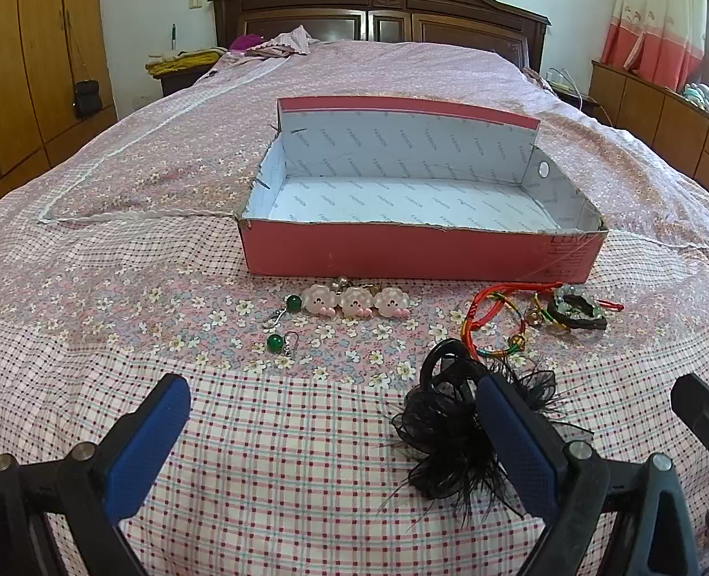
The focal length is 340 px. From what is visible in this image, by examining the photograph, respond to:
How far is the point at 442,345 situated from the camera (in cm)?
15.0

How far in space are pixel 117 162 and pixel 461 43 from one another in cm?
193.3

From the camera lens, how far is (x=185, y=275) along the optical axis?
222mm

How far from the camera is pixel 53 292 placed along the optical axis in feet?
0.674

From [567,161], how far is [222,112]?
628mm

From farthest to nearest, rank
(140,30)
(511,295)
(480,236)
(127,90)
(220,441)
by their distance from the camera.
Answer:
(127,90) > (140,30) > (511,295) > (480,236) > (220,441)

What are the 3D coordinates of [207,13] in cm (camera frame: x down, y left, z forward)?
(-169.2, 86.3, 143.5)

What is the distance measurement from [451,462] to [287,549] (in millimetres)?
77

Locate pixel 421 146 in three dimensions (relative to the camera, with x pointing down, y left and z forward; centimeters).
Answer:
(-14.5, -7.0, 32.5)

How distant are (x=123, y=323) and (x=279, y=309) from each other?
10.8 centimetres

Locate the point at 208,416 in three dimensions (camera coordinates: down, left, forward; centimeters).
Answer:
(6.4, 7.1, 14.8)

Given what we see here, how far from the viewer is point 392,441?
0.148 meters

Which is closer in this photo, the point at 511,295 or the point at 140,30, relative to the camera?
the point at 511,295

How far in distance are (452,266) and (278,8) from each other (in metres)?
2.061

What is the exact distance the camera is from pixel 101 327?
0.185 m

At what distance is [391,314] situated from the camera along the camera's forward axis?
8.22 inches

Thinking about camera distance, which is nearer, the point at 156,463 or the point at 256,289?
the point at 156,463

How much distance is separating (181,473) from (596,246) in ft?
0.996

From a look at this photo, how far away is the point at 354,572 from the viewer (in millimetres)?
102

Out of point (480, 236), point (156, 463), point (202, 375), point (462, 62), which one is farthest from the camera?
point (462, 62)

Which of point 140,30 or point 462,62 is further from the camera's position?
point 140,30

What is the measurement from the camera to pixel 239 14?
1437 mm

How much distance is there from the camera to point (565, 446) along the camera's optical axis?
64mm
